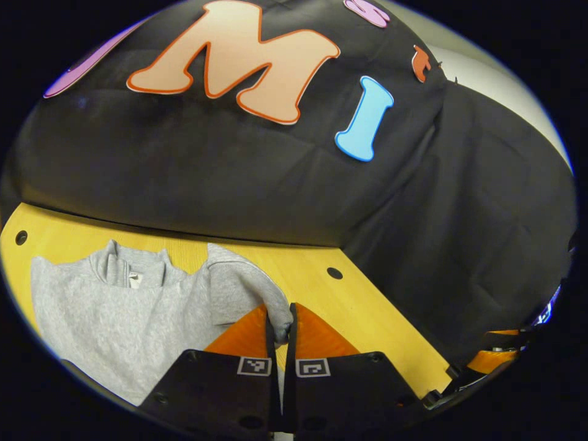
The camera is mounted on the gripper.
**Does the gap between the lens and the yellow table at (359,307) exceed 1000 millimetres?**
Nope.

**Find the difference in distance from the camera, the tabletop at (334,272) versus the surface at (244,324). (in millimetres) Reply in plain English.**
My estimate is 443 millimetres.

**Compute the norm of the vector from the tabletop at (334,272) to the yellow table at (359,307). (in millimetres) Reply in plain English.**
That's roughly 140 millimetres.

**Which one is farther, camera-wise: the surface at (240,204) or the surface at (304,207)? Reply in plain English.**
That's the surface at (304,207).

**Tell me how far into the scene the surface at (286,316) sits, measured from the camera. (in millimetres) Reply in plain English.**
112 millimetres.

**Where along the depth axis is the surface at (372,124), counting from the camera, in millimetres? Reply in plain English.**
It's roughly 424 millimetres from the lens.

